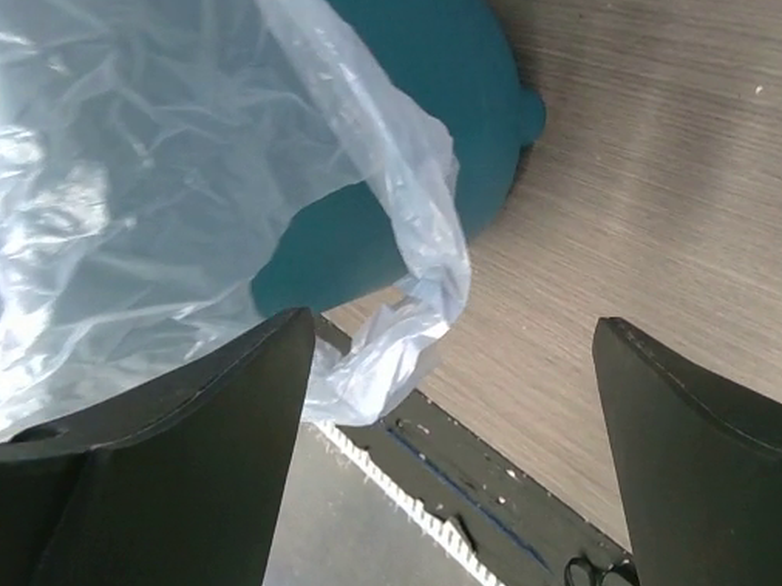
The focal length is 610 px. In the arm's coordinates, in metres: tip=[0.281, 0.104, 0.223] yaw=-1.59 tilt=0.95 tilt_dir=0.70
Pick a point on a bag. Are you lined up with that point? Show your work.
Bag: at (166, 116)
Spot straight below the gripper: (738, 226)
Error right in the image ≈ -0.091 m
Error up in the image ≈ 0.050 m
Image right, in the arm's axes = (cos(yaw), sin(yaw)) = (cos(-1.59), sin(-1.59)) = (-0.019, -1.000)
Image up, in the arm's axes = (-sin(yaw), cos(yaw)) = (1.000, -0.019)
Move = error right × image right + error up × image up = -0.091 × (-0.019, -1.000) + 0.050 × (1.000, -0.019) = (0.052, 0.090) m
New position = tip + move = (0.281, 0.104) + (0.052, 0.090) = (0.333, 0.194) m
Distance to move = √(0.052² + 0.090²) = 0.104 m
Lined up (within 0.02 m)? 0.104 ≥ 0.02, so no
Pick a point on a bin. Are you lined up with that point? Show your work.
Bin: at (413, 39)
Spot straight below the gripper: (738, 226)
Error right in the image ≈ -0.116 m
Error up in the image ≈ 0.086 m
Image right, in the arm's axes = (cos(yaw), sin(yaw)) = (cos(-1.59), sin(-1.59)) = (-0.019, -1.000)
Image up, in the arm's axes = (-sin(yaw), cos(yaw)) = (1.000, -0.019)
Move = error right × image right + error up × image up = -0.116 × (-0.019, -1.000) + 0.086 × (1.000, -0.019) = (0.088, 0.114) m
New position = tip + move = (0.281, 0.104) + (0.088, 0.114) = (0.369, 0.218) m
Distance to move = √(0.088² + 0.114²) = 0.144 m
Lined up (within 0.02 m)? 0.144 ≥ 0.02, so no
